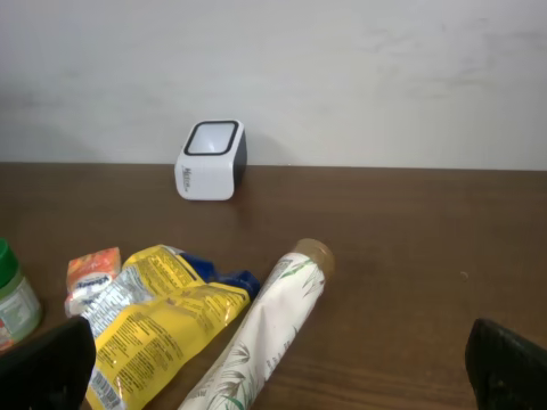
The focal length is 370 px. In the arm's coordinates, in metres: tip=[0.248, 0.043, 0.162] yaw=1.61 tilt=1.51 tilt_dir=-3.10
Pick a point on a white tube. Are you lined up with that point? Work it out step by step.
White tube: pixel (228, 387)
Going straight down, the gripper lands: below the picture
Offset right in the picture ≈ -0.038 m
Offset up in the picture ≈ 0.075 m
Picture right, in the arm's axes = (cos(yaw), sin(yaw)) = (cos(1.61), sin(1.61)) = (-0.039, 0.999)
Picture up, in the arm's axes = (-sin(yaw), cos(yaw)) = (-0.999, -0.039)
Move = offset right · picture right + offset up · picture up = -0.038 · (-0.039, 0.999) + 0.075 · (-0.999, -0.039) = (-0.073, -0.041) m
Goal = tip + move = (0.248, 0.043) + (-0.073, -0.041) = (0.175, 0.002) m
Distance to move = √((-0.073)² + (-0.041)²) = 0.084 m
Lined up (within 0.02 m)? 0.084 ≥ 0.02, so no
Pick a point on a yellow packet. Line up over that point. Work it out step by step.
Yellow packet: pixel (160, 330)
Going straight down, the gripper lands: below the picture
Offset right in the picture ≈ -0.104 m
Offset up in the picture ≈ 0.144 m
Picture right, in the arm's axes = (cos(yaw), sin(yaw)) = (cos(1.61), sin(1.61)) = (-0.039, 0.999)
Picture up, in the arm's axes = (-sin(yaw), cos(yaw)) = (-0.999, -0.039)
Move = offset right · picture right + offset up · picture up = -0.104 · (-0.039, 0.999) + 0.144 · (-0.999, -0.039) = (-0.140, -0.110) m
Goal = tip + move = (0.248, 0.043) + (-0.140, -0.110) = (0.108, -0.067) m
Distance to move = √((-0.140)² + (-0.110)²) = 0.178 m
Lined up to begin with (within 0.02 m)? 0.178 ≥ 0.02, so no
